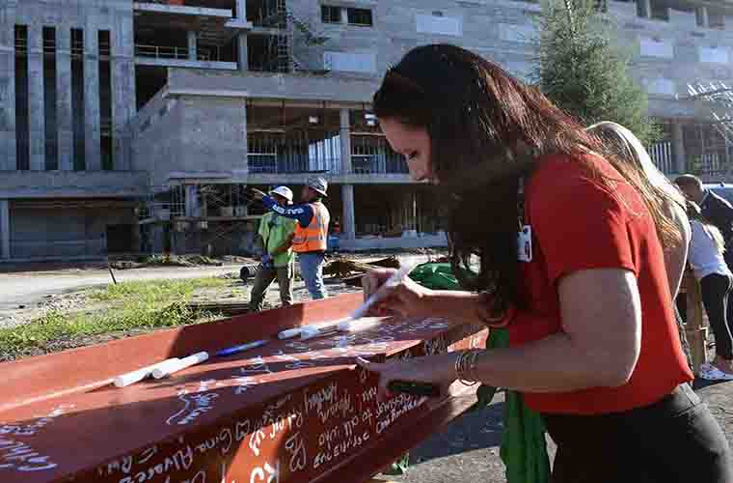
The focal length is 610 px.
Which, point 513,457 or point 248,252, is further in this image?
point 248,252

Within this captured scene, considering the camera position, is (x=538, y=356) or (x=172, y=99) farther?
(x=172, y=99)

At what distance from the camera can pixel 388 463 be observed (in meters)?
2.60

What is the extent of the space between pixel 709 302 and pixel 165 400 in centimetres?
456

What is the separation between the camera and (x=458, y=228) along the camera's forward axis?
4.40 ft

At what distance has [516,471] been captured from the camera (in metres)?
1.91

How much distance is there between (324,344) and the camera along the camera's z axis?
289cm

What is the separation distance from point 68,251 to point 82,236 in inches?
47.8

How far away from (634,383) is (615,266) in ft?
0.99

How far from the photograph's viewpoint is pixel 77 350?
2316 millimetres

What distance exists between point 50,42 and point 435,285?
137ft

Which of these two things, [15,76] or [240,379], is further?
[15,76]

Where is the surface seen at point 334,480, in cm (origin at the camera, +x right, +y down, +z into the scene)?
(-12, 89, 225)

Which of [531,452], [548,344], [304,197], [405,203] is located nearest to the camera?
[548,344]

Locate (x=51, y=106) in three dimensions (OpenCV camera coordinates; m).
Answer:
(-20.55, -8.78, 39.53)

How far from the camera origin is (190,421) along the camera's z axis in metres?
1.64

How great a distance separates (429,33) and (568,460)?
45873 mm

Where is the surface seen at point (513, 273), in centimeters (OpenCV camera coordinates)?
(31, 7, 128)

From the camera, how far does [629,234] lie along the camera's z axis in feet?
3.73

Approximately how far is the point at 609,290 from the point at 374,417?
1724mm

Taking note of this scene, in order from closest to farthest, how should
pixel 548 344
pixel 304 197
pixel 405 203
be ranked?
pixel 548 344 → pixel 304 197 → pixel 405 203

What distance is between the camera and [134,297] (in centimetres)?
1220

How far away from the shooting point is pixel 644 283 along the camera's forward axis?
121 centimetres
